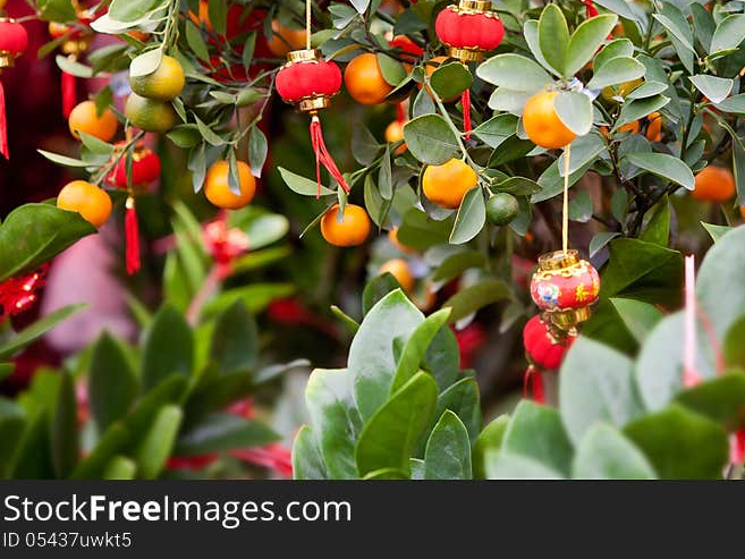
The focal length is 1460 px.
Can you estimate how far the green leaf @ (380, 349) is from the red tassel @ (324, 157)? Roughly 12.5 centimeters.
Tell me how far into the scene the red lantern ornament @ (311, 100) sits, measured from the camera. Roughly 84.9 centimeters.
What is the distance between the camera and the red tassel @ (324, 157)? Roughly 87.3 centimeters.
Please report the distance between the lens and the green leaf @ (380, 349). Roughly 82.7 centimeters.
